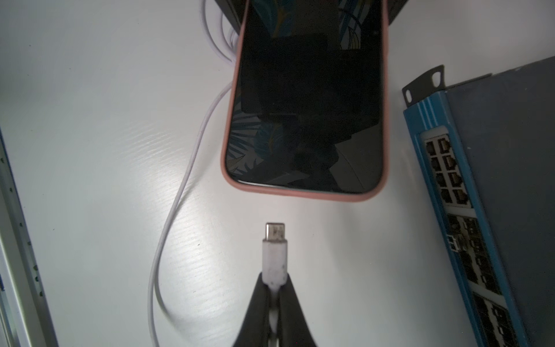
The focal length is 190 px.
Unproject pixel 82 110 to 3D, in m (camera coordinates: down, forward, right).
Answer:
(-0.058, 0.198, -0.194)

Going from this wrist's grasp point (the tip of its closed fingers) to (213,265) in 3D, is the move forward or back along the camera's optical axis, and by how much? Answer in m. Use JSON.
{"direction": "forward", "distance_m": 0.093}

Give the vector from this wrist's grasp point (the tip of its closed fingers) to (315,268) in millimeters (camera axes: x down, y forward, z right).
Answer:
(37, 93, 40)

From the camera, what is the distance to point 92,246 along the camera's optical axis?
18.9cm

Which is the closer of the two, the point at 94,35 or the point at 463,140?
the point at 463,140

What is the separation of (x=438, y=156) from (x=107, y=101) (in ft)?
1.063

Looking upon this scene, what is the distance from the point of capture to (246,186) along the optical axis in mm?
81

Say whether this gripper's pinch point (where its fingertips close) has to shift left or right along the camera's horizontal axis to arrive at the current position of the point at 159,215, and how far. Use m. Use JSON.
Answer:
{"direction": "left", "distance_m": 0.112}

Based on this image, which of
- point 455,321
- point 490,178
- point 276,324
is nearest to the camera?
point 276,324

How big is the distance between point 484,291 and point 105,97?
39.2 centimetres

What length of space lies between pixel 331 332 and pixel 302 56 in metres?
0.217

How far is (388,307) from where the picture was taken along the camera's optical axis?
18.5 centimetres

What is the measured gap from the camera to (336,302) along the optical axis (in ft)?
0.608

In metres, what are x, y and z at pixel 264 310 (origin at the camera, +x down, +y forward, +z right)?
(0.046, 0.069, -0.003)

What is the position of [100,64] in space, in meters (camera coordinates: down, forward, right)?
(-0.103, 0.202, -0.180)

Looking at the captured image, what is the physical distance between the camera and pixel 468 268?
0.573 ft

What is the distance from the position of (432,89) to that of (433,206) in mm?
103

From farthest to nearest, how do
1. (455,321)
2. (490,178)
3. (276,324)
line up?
1. (455,321)
2. (490,178)
3. (276,324)

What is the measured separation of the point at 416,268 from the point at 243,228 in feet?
0.561

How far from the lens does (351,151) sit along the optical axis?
3.14 inches

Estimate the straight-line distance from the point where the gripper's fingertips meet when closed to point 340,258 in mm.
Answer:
117

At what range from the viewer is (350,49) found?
0.088 metres

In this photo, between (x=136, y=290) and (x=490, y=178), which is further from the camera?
(x=136, y=290)

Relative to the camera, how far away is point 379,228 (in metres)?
0.190

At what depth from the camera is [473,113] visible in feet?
0.507

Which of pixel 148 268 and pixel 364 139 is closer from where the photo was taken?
pixel 364 139

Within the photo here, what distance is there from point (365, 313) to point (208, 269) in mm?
155
